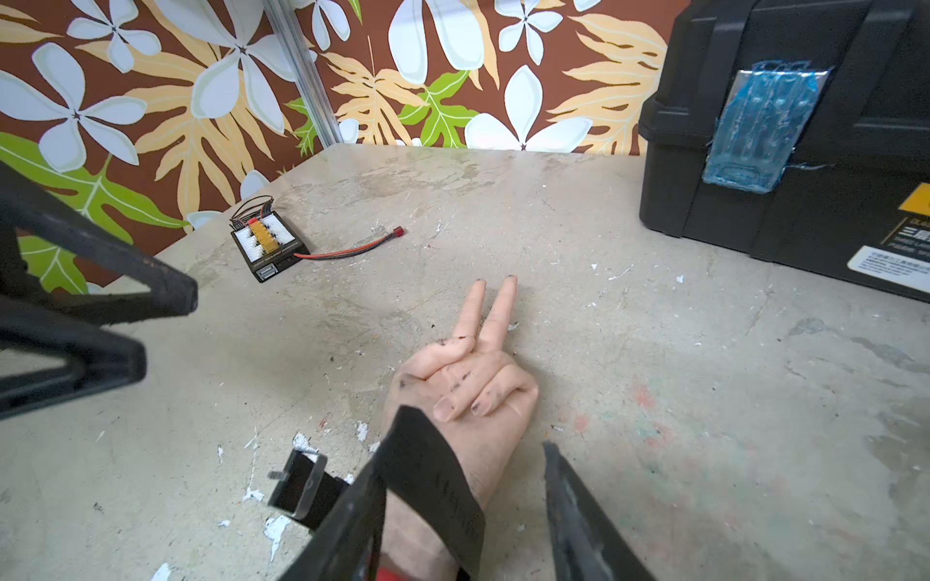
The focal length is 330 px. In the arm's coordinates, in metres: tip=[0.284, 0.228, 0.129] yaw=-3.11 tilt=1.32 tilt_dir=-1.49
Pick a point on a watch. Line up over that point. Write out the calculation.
Watch: pixel (433, 472)
Going straight down, the gripper lands at: (505, 573)
Error right in the image ≈ -0.012 m
Error up in the image ≈ 0.004 m
Image right, in the arm's axes = (cos(yaw), sin(yaw)) = (cos(-3.11), sin(-3.11)) = (-1.000, -0.032)
Image up, in the arm's axes = (-sin(yaw), cos(yaw)) = (0.032, -1.000)
Move = error right × image right + error up × image up = -0.012 × (-1.000, -0.032) + 0.004 × (0.032, -1.000) = (0.012, -0.004) m
Goal = tip + move = (0.284, 0.228) + (0.012, -0.004) = (0.296, 0.224) m
Distance to move = √(0.012² + (-0.004)²) = 0.013 m
Already lined up (within 0.02 m)? 0.013 < 0.02, so yes
